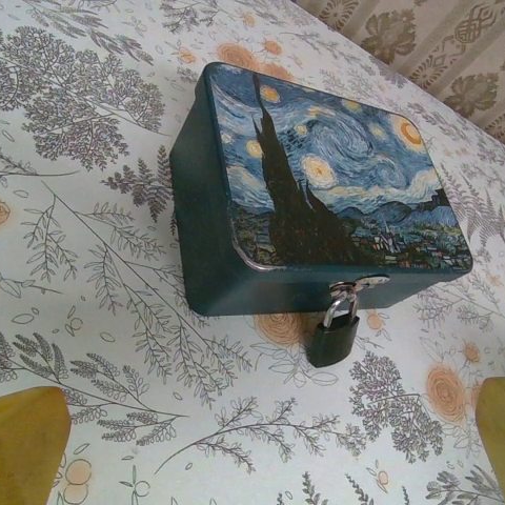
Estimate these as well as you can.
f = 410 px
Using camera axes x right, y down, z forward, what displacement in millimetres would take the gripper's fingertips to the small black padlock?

(39, 18, 153)

